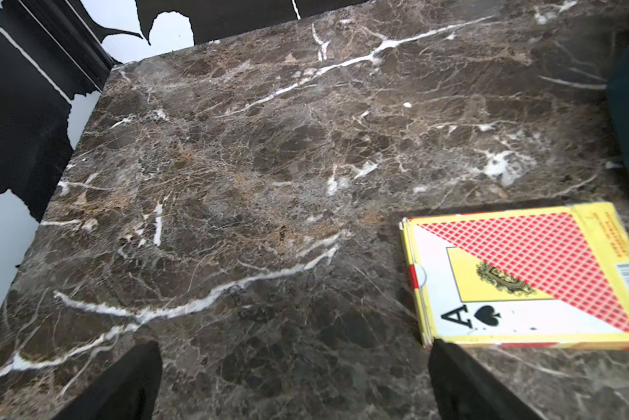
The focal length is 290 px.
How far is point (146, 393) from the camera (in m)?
0.09
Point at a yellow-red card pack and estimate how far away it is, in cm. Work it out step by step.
Pixel: (532, 276)
Endpoints: (539, 208), (549, 346)
Apparent span = sqrt((549 - 539)**2 + (346 - 208)**2) = 138 px
Actual span ~ 6.7 cm
Depth = focal length * actual span / apparent span = 290 * 6.7 / 138 = 14.1 cm
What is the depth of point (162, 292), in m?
0.20
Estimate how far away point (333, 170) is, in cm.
22.7
